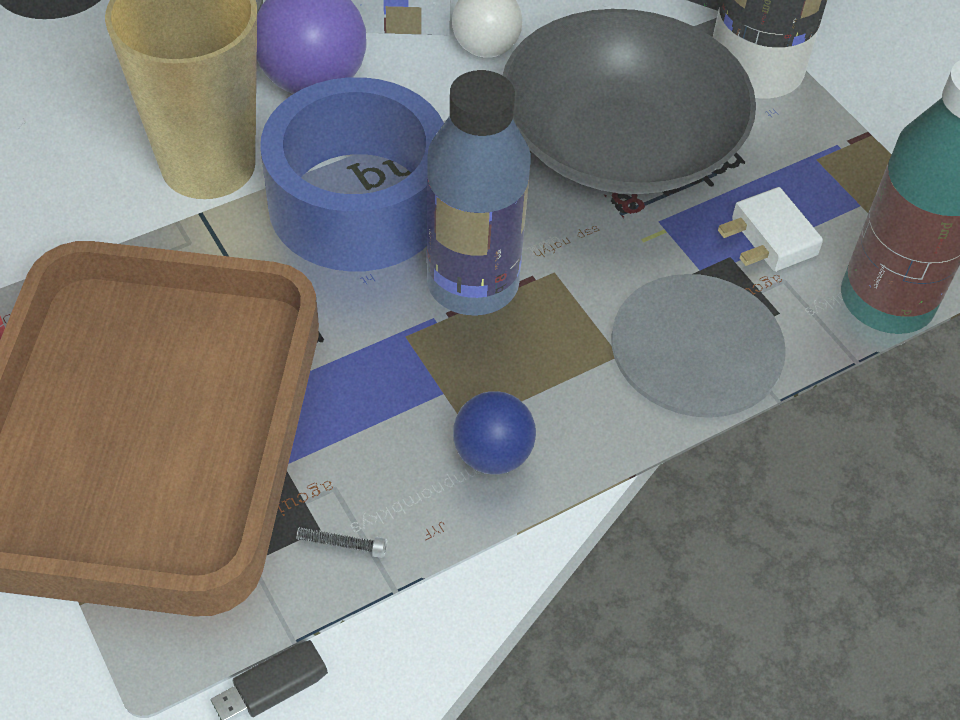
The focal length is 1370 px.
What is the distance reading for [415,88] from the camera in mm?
829

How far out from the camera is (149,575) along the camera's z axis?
1.977 feet

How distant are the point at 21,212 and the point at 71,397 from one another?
13.7cm

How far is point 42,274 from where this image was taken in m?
0.699

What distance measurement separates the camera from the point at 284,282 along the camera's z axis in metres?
0.708

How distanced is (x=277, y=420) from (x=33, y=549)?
126mm

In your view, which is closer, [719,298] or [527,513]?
[527,513]

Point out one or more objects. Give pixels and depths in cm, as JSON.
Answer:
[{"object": "bolt", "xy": [344, 541], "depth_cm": 63.7}, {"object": "ball", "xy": [309, 41], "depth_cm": 77.1}]

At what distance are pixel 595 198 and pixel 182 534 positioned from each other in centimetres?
30.1

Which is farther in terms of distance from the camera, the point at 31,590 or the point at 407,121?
the point at 407,121

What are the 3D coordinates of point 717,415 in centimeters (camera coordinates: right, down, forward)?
(12.0, 2.8, 69.2)

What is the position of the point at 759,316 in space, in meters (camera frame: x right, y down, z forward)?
(0.148, -0.023, 0.727)

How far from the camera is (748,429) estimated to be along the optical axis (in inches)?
69.49

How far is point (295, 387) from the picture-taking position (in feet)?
2.179

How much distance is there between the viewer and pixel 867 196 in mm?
787

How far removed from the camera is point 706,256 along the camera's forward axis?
29.75 inches

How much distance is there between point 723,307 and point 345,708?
0.291 meters

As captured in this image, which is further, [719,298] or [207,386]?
[719,298]
